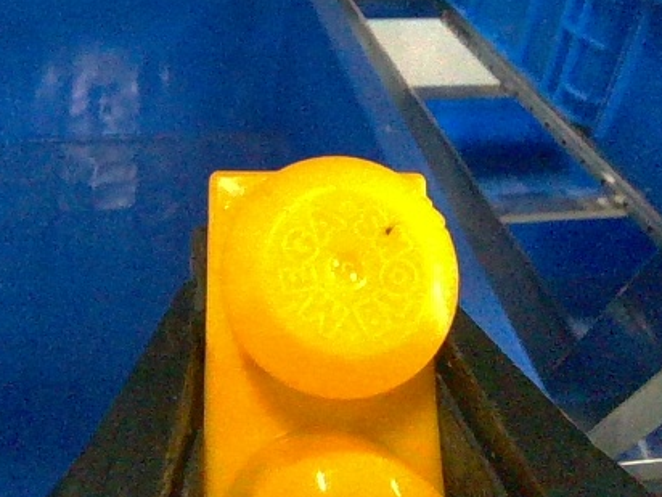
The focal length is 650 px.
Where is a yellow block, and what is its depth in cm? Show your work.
Location: (333, 280)
Opposite edges: (206, 345), (439, 345)
Size in the image = 439 - 206 = 233 px
True size: about 2.6 cm
Distance = focal length * true size / size in the image = 650 * 2.6 / 233 = 7.3 cm
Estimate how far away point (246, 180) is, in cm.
8.4
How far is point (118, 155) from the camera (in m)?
0.567
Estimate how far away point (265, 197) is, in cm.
7.6
